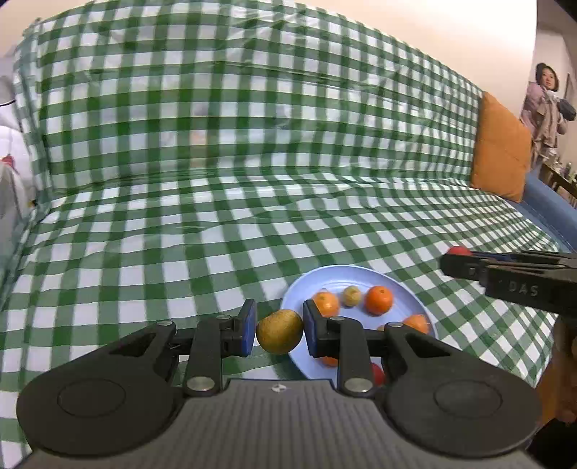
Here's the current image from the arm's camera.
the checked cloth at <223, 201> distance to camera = 19 in
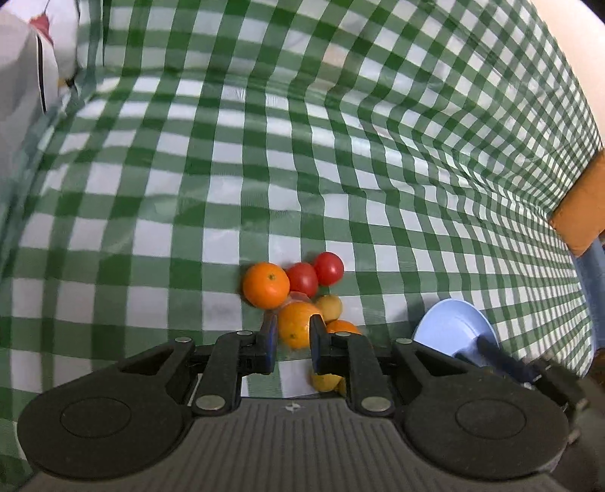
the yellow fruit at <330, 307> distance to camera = 10 in
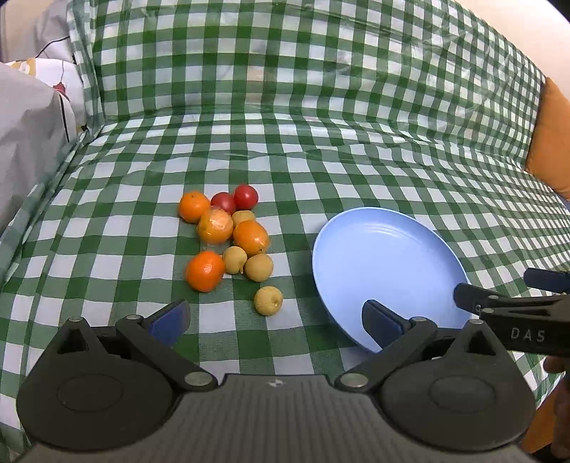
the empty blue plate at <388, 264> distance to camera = 12 in
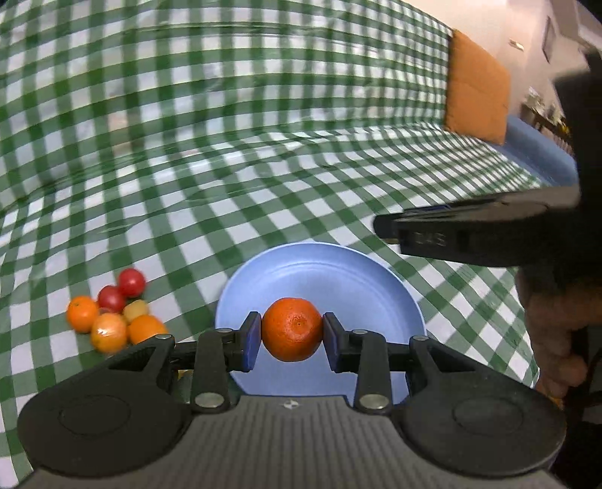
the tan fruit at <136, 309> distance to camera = 9 in
